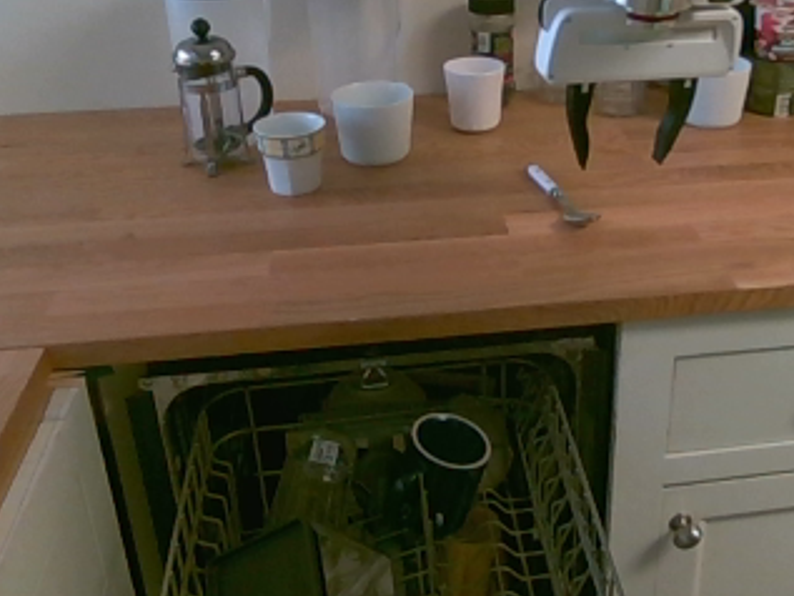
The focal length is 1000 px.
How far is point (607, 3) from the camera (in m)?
0.92
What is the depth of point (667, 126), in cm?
101.0
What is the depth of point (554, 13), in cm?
91.4
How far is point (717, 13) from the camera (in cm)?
93.6
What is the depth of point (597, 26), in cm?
92.1
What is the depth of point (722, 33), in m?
0.96
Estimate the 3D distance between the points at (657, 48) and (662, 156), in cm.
12.6
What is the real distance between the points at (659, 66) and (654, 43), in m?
0.03
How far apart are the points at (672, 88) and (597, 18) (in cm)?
12.4
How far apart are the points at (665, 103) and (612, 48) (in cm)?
10.6
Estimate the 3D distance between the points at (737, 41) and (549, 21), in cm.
18.8
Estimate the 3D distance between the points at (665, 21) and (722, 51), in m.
0.08
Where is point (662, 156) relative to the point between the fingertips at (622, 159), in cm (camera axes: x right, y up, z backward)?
4.1, 0.2, 0.1
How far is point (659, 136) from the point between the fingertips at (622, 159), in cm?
4.5
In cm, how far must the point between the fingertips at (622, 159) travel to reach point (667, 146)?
4.7
